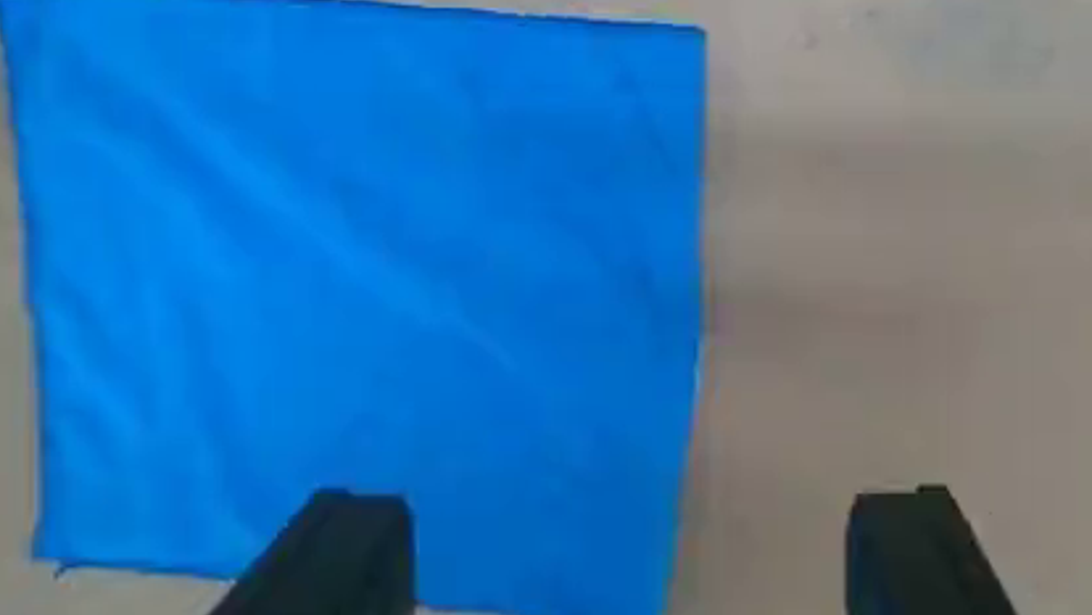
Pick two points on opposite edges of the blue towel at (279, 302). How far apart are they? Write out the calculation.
True size ≈ 38.0 cm
Opposite edges: (28, 281), (698, 338)
Size in the image = √((698 − 28)² + (338 − 281)²) = 672 px
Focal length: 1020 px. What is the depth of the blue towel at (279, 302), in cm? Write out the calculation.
Depth = focal length × true size ÷ size in the image = 1020 × 38.0 ÷ 672 = 57.7 cm
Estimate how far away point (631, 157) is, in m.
0.542
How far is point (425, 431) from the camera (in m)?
0.575
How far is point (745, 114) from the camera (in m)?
0.541
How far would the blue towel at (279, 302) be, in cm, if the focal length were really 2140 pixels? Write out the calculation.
Depth = focal length × true size ÷ size in the image = 2140 × 38.0 ÷ 672 = 121.0 cm
